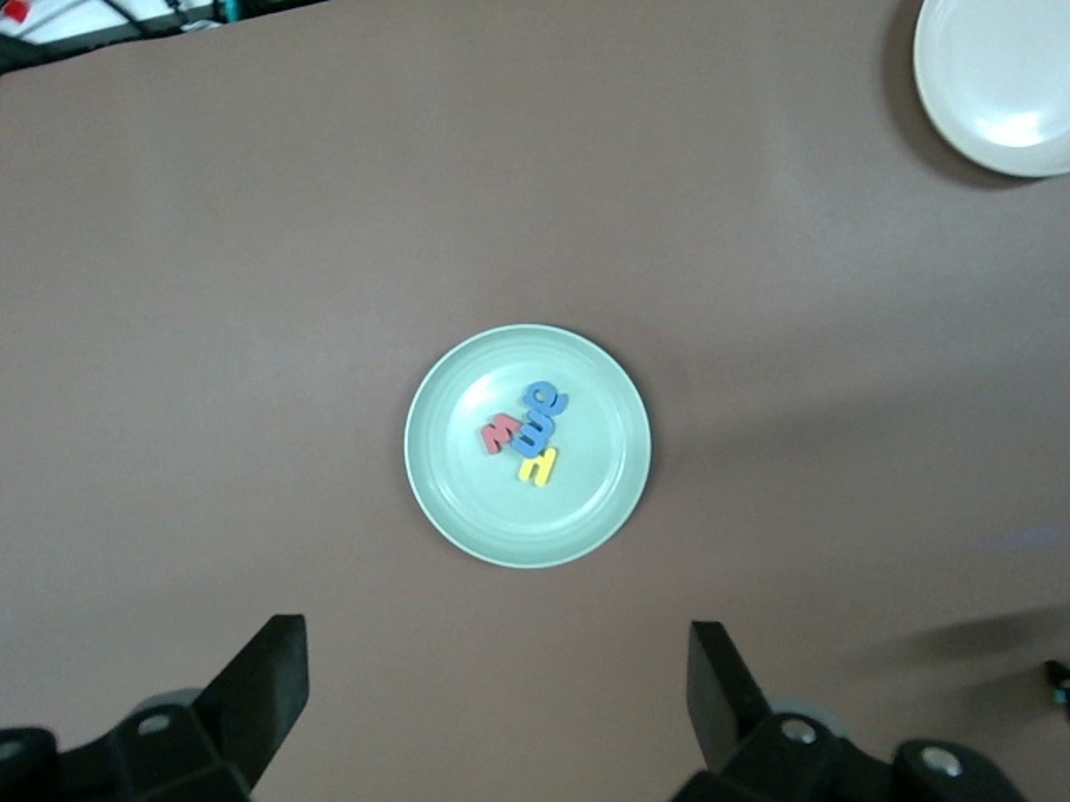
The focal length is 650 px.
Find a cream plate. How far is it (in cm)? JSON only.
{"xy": [1003, 84], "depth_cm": 51.7}
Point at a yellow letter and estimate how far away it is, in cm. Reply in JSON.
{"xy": [537, 463], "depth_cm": 54.4}
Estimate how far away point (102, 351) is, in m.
0.549
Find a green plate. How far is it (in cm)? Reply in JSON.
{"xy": [440, 492], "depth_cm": 54.2}
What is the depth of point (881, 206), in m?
0.534
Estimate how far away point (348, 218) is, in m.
0.539
